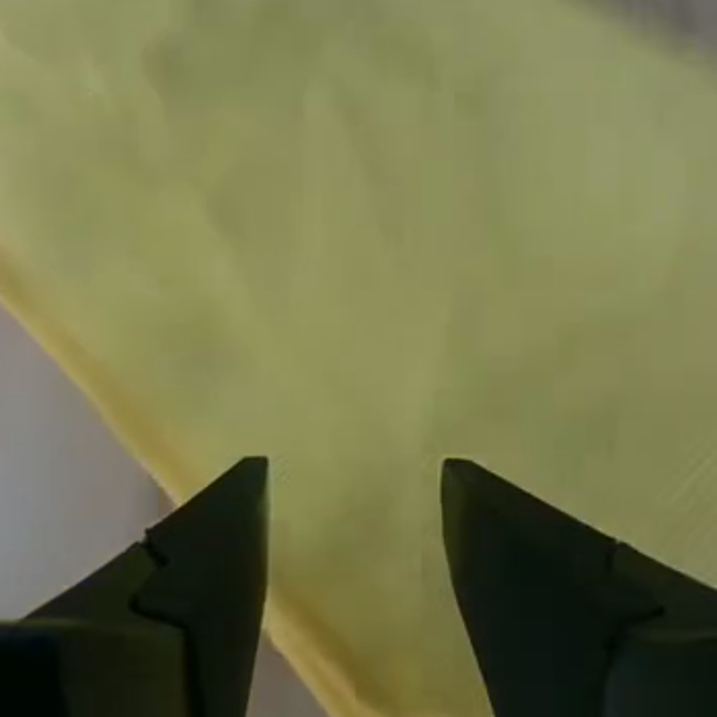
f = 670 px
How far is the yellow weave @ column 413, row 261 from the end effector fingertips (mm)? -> 62 millimeters.
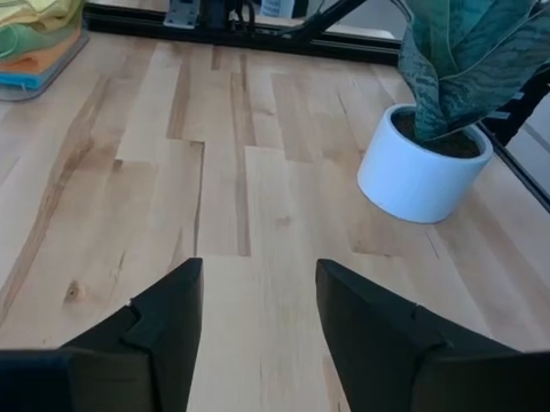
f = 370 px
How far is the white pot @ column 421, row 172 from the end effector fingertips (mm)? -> 275 millimeters.
